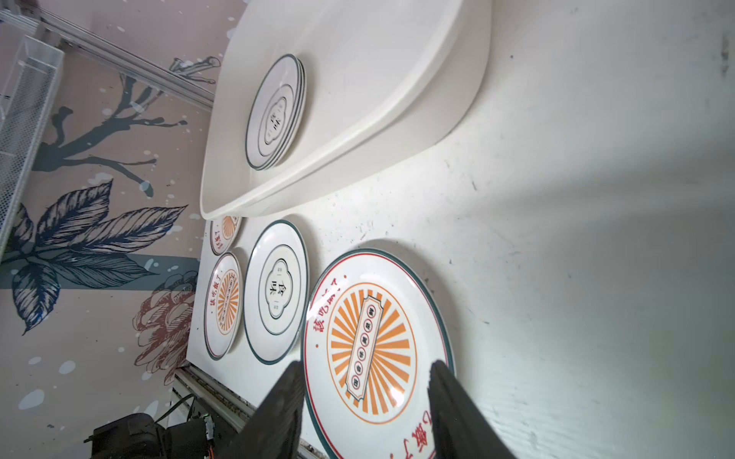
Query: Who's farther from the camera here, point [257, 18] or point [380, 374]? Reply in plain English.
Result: That would be point [257, 18].
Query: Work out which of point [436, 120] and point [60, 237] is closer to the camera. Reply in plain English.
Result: point [436, 120]
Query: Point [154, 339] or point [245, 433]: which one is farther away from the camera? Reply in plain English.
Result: Farther: point [154, 339]
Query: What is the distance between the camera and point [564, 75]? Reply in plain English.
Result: About 169 millimetres.
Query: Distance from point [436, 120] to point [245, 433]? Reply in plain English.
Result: It comes to 190 millimetres.
